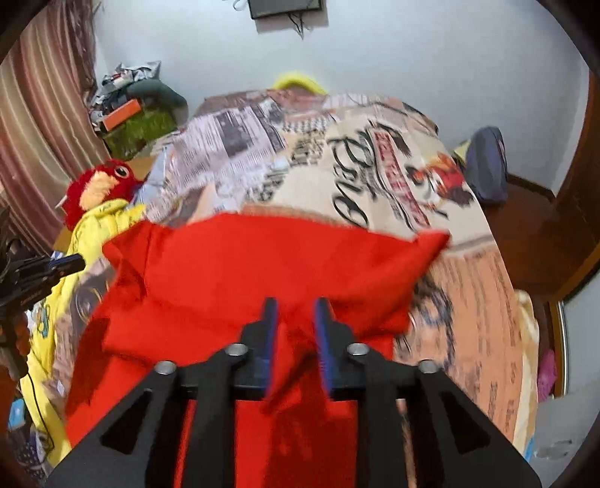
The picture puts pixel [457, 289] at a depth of 238 millimeters.
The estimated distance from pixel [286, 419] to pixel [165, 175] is 632 millimeters.
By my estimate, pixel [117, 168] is 572 millimeters from the camera.
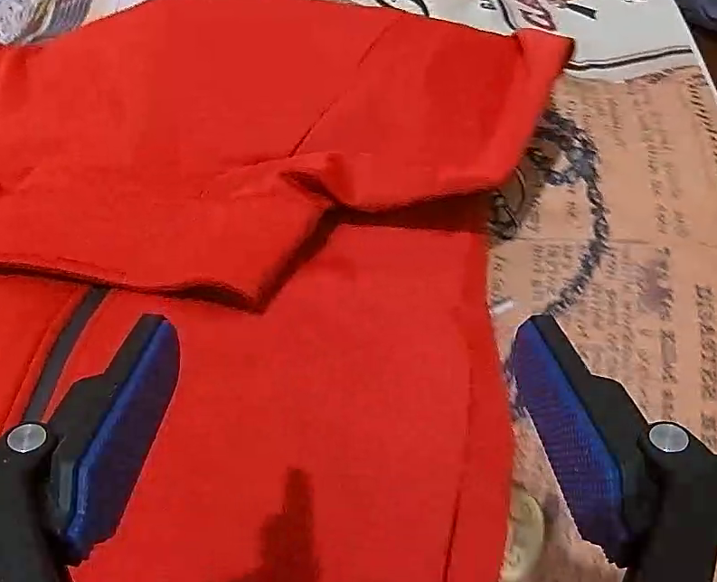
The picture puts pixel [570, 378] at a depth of 94 millimeters.
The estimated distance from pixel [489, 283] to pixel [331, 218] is 93 millimeters.
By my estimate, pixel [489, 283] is 299 millimeters from the camera.
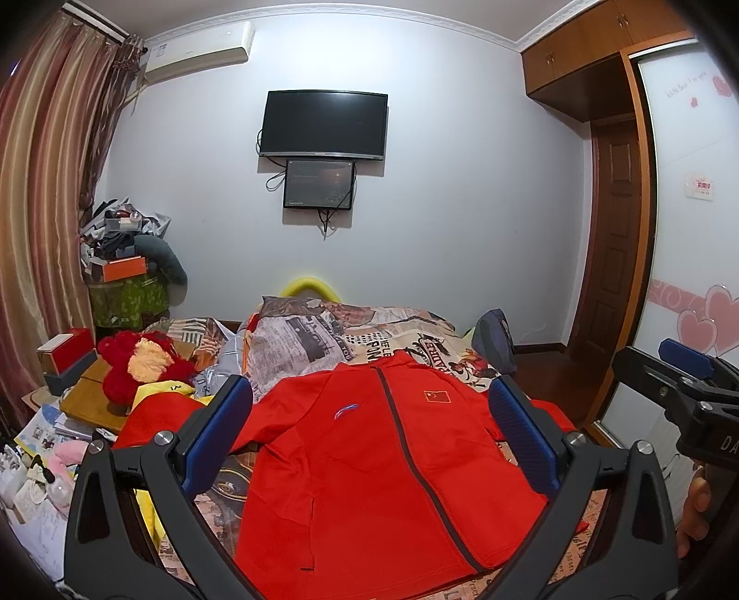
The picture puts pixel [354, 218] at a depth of 1651 millimeters.
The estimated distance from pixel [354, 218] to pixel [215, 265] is 938 millimeters.
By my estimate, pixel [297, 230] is 1628 millimeters from the camera.
